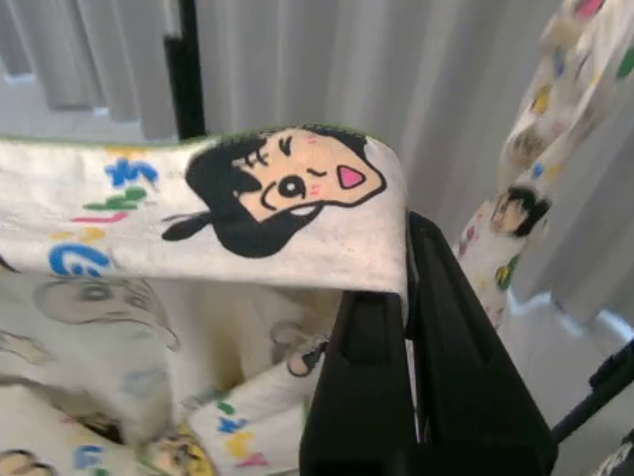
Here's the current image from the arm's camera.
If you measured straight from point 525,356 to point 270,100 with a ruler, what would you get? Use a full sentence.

The direct distance between point 525,356 and point 270,100 works out to 1050 millimetres.

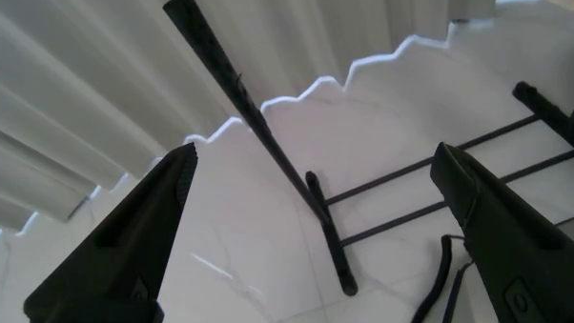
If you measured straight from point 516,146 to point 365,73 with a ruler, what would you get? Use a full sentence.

The direct distance between point 516,146 and point 365,73 works out to 589 millimetres.

